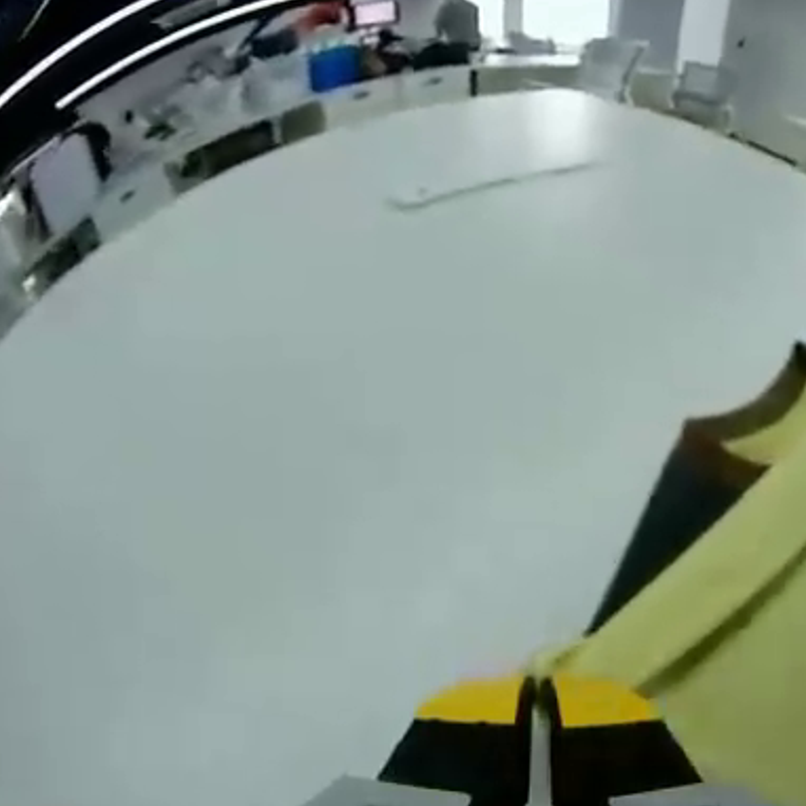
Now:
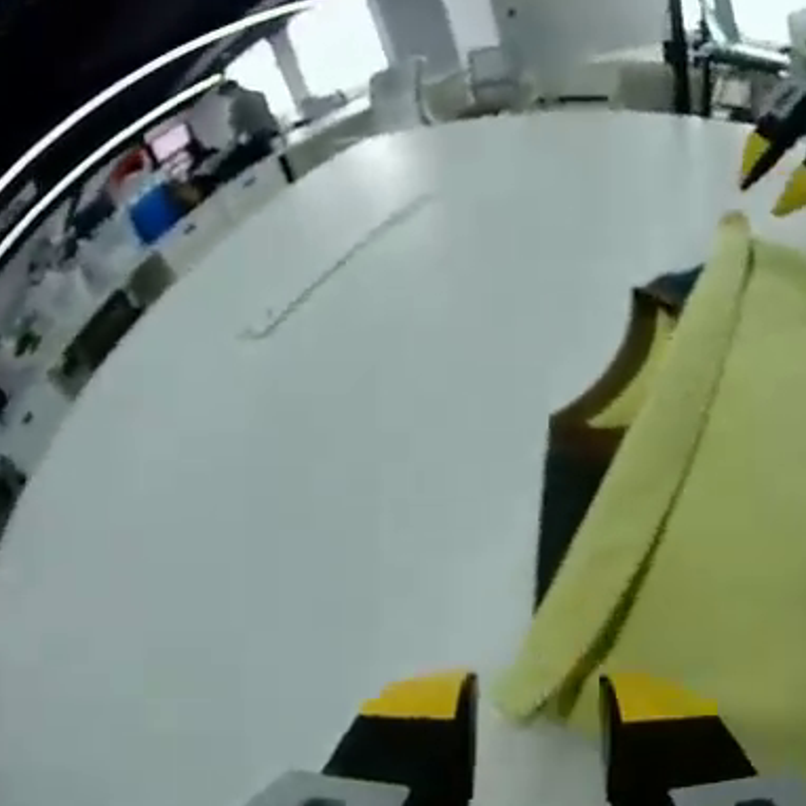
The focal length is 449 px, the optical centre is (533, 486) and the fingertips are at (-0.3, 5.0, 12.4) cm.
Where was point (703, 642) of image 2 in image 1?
[759, 716]
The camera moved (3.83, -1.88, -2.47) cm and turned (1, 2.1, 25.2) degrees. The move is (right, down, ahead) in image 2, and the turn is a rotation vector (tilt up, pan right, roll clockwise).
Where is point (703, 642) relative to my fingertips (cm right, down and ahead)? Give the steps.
Match in image 1: (759, 716)
Lens distortion: too large to triangulate
Depth by eye ≈ 16.3 cm
Right of the camera ≈ 6.8 cm
Down from the camera ≈ 6.3 cm
Offset = (right, down, depth) - fingertips = (6.8, 6.3, 16.3) - (-0.3, 5.0, 12.4) = (7.1, 1.3, 3.9) cm
If I closed now, would that point be between the fingertips? no
